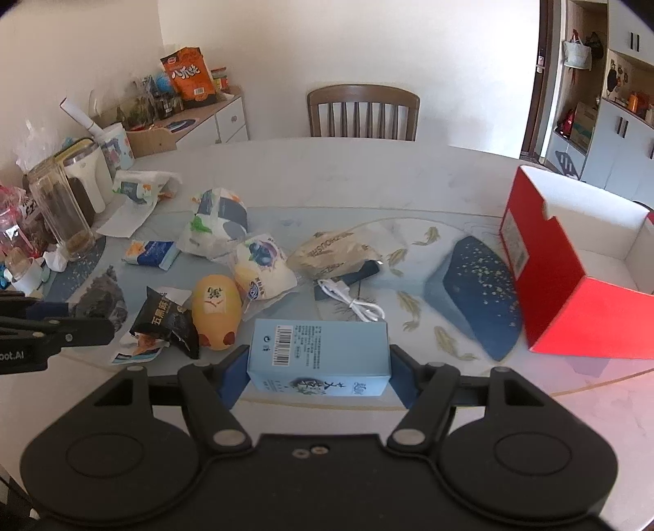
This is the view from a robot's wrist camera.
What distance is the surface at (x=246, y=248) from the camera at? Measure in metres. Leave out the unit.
0.310
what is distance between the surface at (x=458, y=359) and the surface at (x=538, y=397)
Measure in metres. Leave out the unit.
0.210
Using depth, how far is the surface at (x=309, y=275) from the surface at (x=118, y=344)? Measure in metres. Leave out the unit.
0.226
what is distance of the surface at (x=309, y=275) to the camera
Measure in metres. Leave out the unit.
0.306
